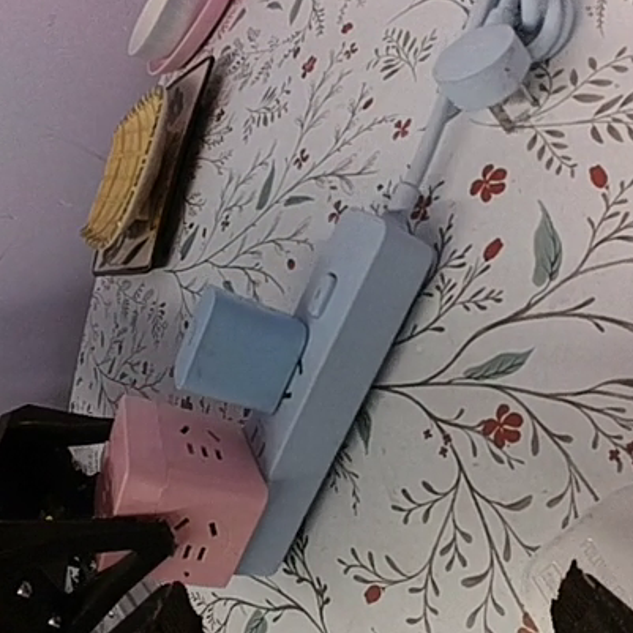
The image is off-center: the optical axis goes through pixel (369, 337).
Give the vector from the gripper fingertips to the pale blue power strip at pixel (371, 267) in millimetres, in the camera frame with x right, y up, z backward.
Answer: (0, 78, -108)
from the fingertips to the plug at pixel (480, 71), what's the x, y, z offset in millimetres? axes are x right, y up, z backward.
Answer: (39, 148, -84)
